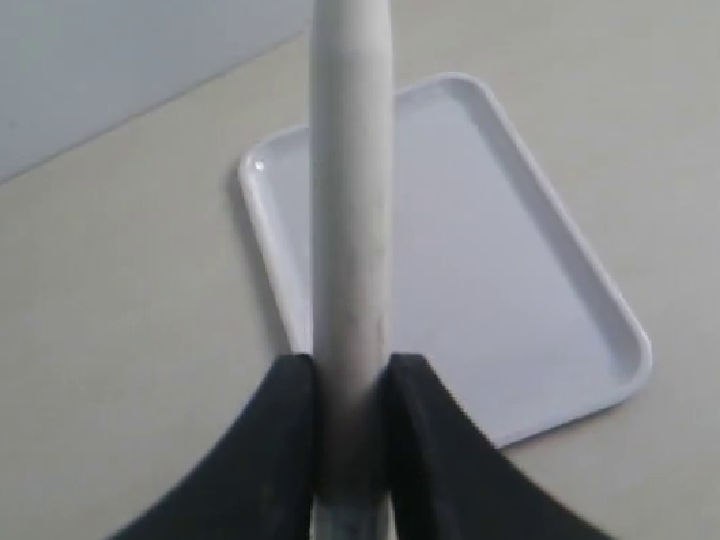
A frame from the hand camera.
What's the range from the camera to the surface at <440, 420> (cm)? 9.3 cm from the camera.
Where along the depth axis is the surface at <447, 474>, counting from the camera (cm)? About 8.0 cm from the camera.
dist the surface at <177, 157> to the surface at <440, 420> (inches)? The distance is about 17.9 in.
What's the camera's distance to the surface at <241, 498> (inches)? Its depth is about 2.9 in.
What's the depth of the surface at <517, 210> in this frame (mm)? Around 444 mm.
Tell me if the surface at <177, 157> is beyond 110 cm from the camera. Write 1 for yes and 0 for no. 0
